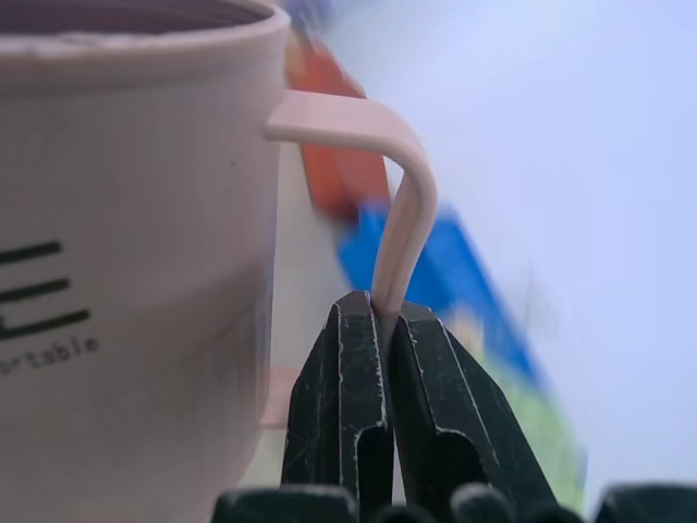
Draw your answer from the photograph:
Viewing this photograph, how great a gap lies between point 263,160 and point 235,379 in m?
0.05

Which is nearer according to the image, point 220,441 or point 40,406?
point 40,406

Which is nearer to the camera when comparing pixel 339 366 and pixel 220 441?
pixel 339 366

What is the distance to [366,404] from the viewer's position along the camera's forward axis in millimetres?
61

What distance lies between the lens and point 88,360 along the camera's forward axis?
65 millimetres

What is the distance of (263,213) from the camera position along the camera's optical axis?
78 millimetres

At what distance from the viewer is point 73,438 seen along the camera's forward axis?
74 mm

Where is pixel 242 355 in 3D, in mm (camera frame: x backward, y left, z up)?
(-91, 21, -20)

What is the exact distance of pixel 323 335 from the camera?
3.09 inches

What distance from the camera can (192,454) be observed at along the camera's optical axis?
0.309 feet

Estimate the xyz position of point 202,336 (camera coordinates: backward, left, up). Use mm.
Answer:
(-77, 25, -13)

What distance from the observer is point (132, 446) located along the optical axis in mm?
82

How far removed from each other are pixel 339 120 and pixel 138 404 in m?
0.06

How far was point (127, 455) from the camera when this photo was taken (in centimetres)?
8.3

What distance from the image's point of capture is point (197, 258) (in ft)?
0.23

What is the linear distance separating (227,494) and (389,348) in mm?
40

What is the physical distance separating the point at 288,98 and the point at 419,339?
46mm

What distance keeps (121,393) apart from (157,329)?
1.4 cm

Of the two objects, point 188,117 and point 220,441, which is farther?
point 220,441

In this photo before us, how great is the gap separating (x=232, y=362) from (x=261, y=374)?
0.058ft

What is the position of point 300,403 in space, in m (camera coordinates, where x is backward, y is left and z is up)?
(-0.064, 0.006, -0.021)
